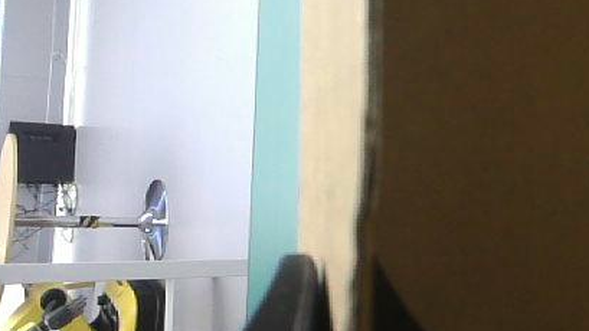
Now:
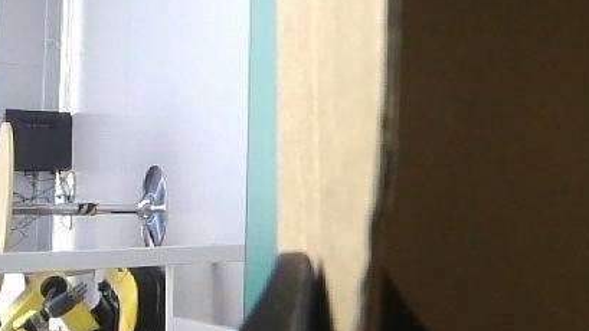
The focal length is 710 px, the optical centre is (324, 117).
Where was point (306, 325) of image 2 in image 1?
on the gripper
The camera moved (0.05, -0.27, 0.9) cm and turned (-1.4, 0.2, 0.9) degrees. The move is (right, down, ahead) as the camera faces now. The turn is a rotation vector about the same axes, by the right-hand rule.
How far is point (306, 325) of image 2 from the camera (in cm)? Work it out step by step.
Same point in image 1: it moves with the camera, so can't triangulate
Depth by eye ≈ 9.1 cm
